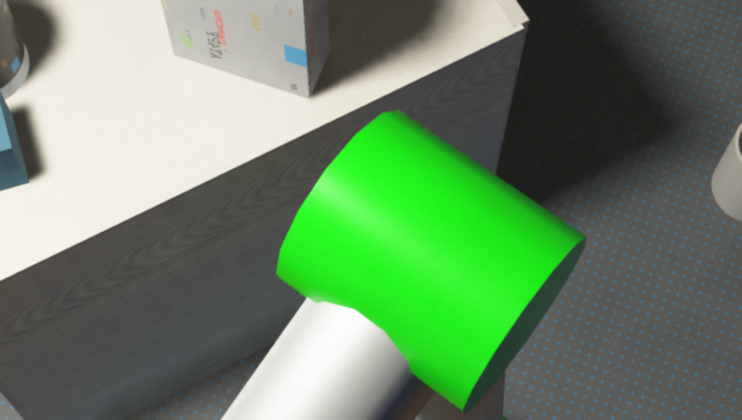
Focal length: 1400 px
Query: From the camera's point of view, how much farther is point (x=667, y=103) than point (x=159, y=338)? Answer in mm. Number only.
Result: 249
Query: need distance point (x=117, y=358) to point (x=667, y=103)
Answer in mm. Number only.
Result: 582
Query: am i right that point (x=164, y=257) is further from camera than point (x=170, y=381)
Result: no
Query: Judge whether point (x=117, y=358) lies more than 2700 millimeters away from the camera.
Result: no
Query: Point (x=104, y=94) — depth? Answer in mm. Number only.
Result: 913
Query: Point (x=171, y=357) — depth? Answer in mm. Number only.
Result: 1134
